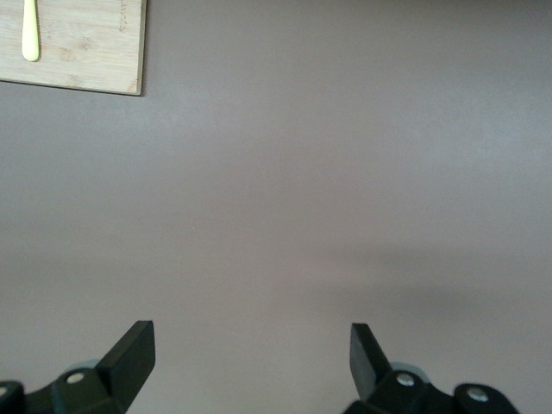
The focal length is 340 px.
**Question:** Estimate how far the board near (73, 43) lies from the surface at (472, 47) in the physical scene. Give it in centimeters. Number only.
**Answer:** 61.0

**Question:** Can you measure the surface at (297, 103) to the surface at (388, 55)? Give it in centimeters. Number only.
**Answer:** 15.8

**Question:** At what distance from the camera does the surface at (388, 55) appear? Give it in centimeters. Number only.
**Answer:** 51.3

**Question:** How far into the scene is the board near (73, 43), counting from the camera? Give it in centimeters. Number only.
**Answer:** 50.3

**Question:** depth from camera for the surface at (445, 189)
Give it in centimeters. Number only.
**Answer:** 54.2

**Question:** Check whether the distance from the camera to the surface at (78, 159) exceeds 120 cm.
**Answer:** no

